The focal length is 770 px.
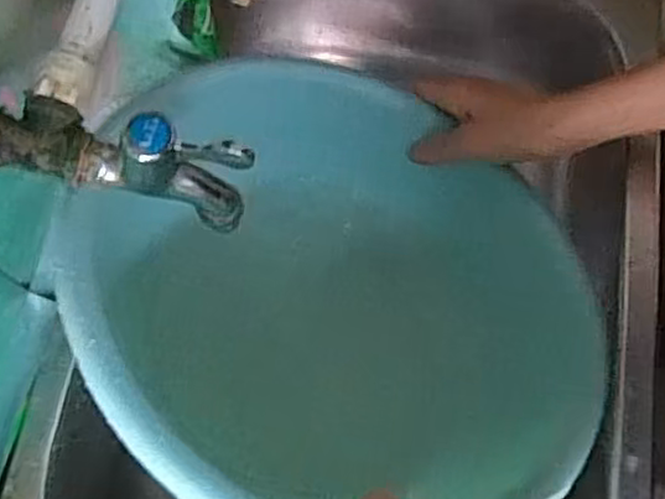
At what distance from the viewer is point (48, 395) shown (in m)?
0.51

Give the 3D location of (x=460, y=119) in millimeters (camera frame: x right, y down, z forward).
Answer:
(92, -95, 544)

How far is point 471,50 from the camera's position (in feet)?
2.26

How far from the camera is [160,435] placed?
36.0cm

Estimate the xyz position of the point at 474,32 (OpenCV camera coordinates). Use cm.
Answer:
(12.7, -19.5, 66.9)

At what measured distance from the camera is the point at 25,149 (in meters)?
0.34

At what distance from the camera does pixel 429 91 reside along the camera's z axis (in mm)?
569

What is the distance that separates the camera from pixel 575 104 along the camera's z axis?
498 millimetres

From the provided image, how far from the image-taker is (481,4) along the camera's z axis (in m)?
0.64

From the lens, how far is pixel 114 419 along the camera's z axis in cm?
35.8

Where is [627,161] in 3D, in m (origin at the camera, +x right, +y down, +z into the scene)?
(0.213, -0.065, 0.551)

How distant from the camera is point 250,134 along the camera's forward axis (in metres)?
0.56

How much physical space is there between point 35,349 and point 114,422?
19.9cm
